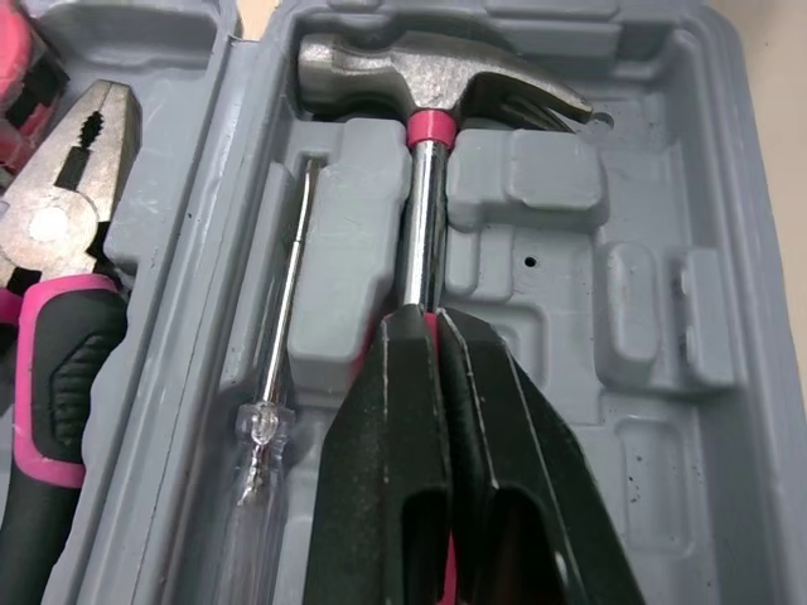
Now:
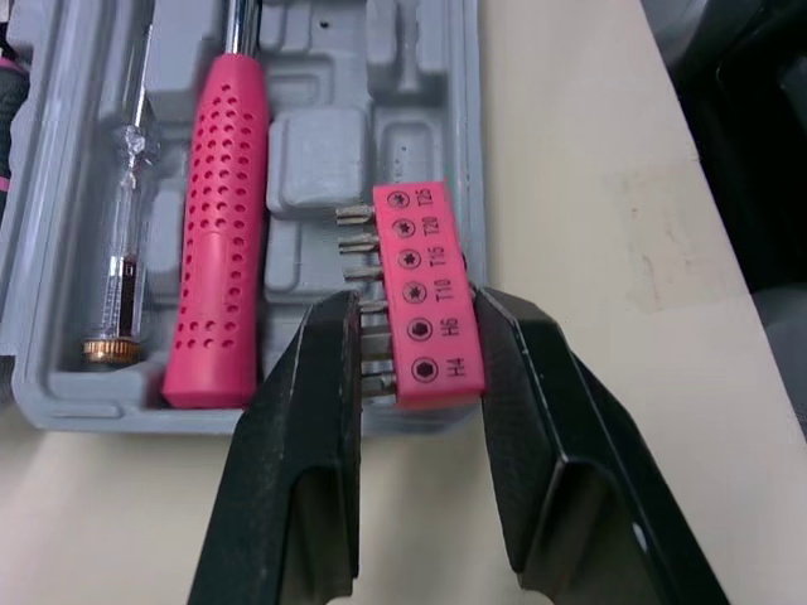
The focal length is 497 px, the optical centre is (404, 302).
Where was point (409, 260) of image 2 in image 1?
out of view
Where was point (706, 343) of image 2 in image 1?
out of view
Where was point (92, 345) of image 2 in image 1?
out of view
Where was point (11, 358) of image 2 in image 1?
out of view
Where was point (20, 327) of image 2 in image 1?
out of view
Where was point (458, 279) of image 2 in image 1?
out of view
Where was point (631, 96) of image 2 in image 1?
out of view
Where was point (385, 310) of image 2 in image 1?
out of view
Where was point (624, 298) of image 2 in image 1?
out of view
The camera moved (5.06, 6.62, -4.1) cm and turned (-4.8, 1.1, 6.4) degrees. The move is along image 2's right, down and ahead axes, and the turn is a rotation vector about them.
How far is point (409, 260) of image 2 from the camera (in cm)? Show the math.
In image 1: out of view, so can't triangulate
Depth ≈ 9.7 cm
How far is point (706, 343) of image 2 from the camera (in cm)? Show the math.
In image 1: out of view, so can't triangulate
Depth ≈ 12.5 cm
